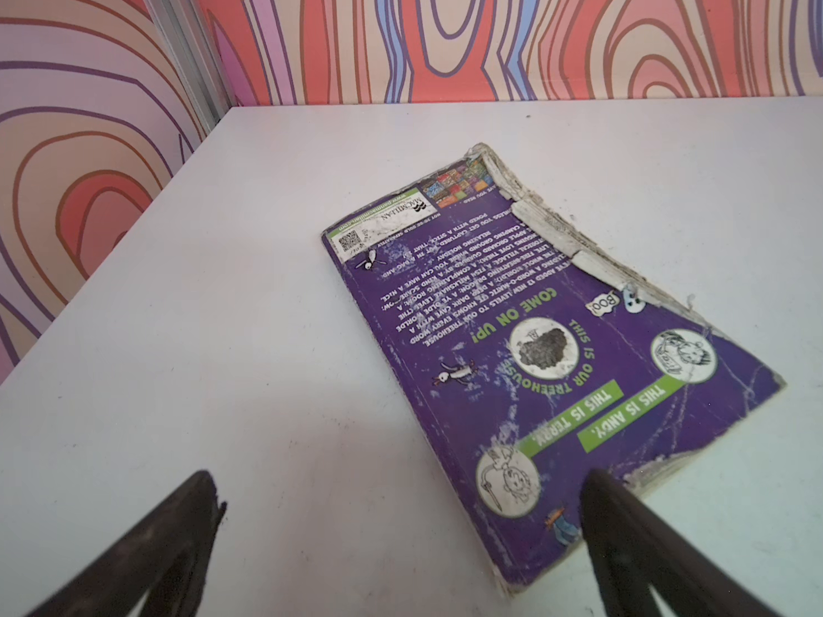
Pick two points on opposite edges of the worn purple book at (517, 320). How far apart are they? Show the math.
Actual span ≈ 18.9 cm
Edges: (412, 184), (647, 488)
Span in pixels = sqrt((647 - 412)^2 + (488 - 184)^2) = 384 px
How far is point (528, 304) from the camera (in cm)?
18.4
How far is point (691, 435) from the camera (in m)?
0.141
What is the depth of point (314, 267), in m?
0.250
